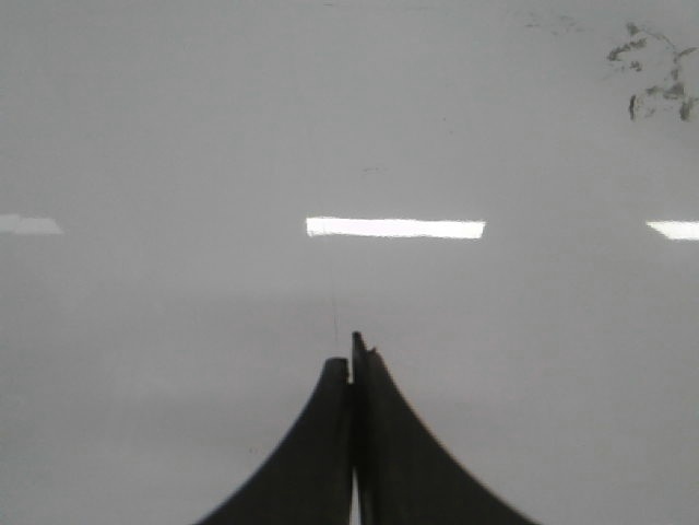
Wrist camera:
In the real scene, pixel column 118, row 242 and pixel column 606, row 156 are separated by 11.2 inches, point to point.
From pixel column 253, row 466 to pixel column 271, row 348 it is 2.5 inches.
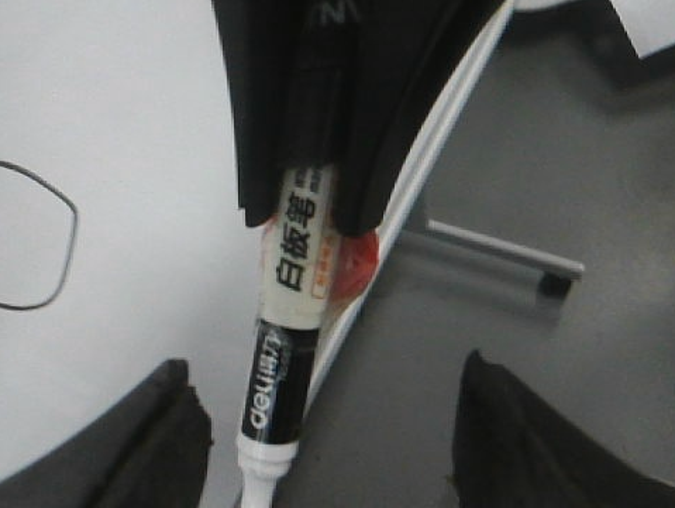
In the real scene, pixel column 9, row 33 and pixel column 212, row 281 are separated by 6.4 inches, point to point.
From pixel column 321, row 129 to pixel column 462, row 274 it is 49.1 inches.
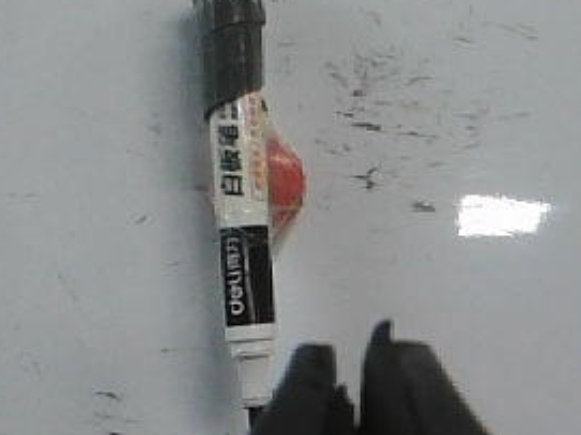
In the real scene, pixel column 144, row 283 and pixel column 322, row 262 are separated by 2.2 inches, point to point.
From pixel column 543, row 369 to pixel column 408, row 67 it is 4.0 inches.
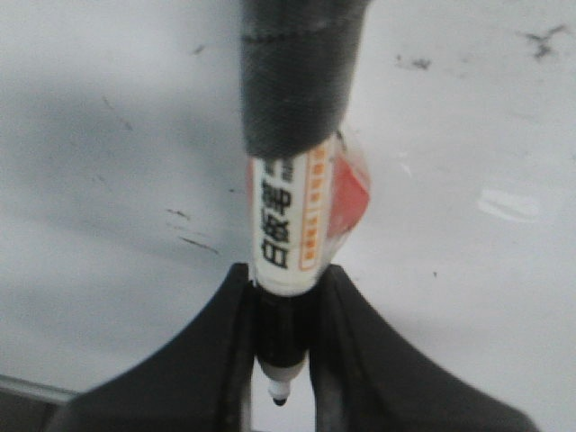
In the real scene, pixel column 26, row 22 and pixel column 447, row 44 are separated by 3.8 inches, point to point.
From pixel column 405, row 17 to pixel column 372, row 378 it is 2.7 inches.
